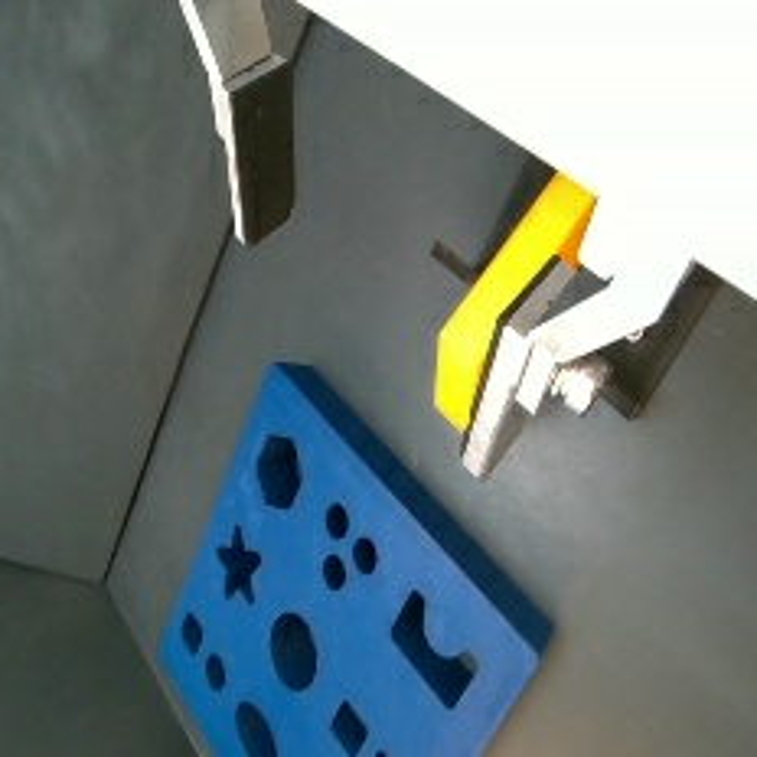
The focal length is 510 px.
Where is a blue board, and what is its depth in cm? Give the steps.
Location: (344, 650)
Edge pixels: (205, 735), (443, 511)
Span in pixels = √((443 - 205)² + (735 - 511)²) = 327 px
Actual span ≈ 24.0 cm
Depth = focal length × actual span / span in pixels = 510 × 24.0 / 327 = 37.4 cm
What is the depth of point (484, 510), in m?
0.342
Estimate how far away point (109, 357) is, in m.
0.479
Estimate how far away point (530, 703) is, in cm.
32.7
